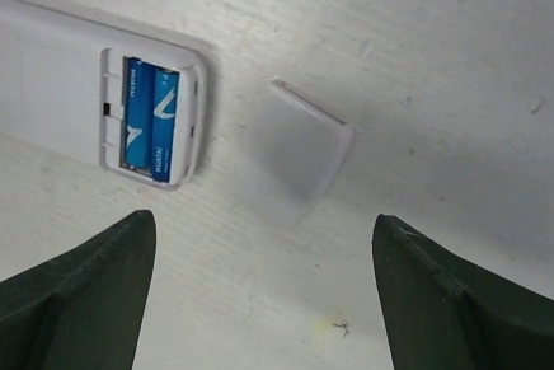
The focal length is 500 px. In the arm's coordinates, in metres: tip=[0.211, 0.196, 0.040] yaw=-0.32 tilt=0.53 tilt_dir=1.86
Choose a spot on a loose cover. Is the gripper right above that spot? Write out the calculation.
Loose cover: at (300, 154)
Where the gripper would land: (298, 167)
Gap right in the image ≈ 0.001 m
Gap up in the image ≈ 0.006 m
Image right, in the arm's axes = (cos(yaw), sin(yaw)) = (cos(-0.32), sin(-0.32)) = (0.949, -0.315)
Image up, in the arm's axes = (-sin(yaw), cos(yaw)) = (0.315, 0.949)
Move = gap right × image right + gap up × image up = 0.001 × (0.949, -0.315) + 0.006 × (0.315, 0.949) = (0.003, 0.005) m
Goal = tip + move = (0.211, 0.196) + (0.003, 0.005) = (0.214, 0.201) m
Length of the move = √(0.003² + 0.005²) = 0.006 m
Lined up (within 0.02 m)? 0.006 < 0.02, so yes
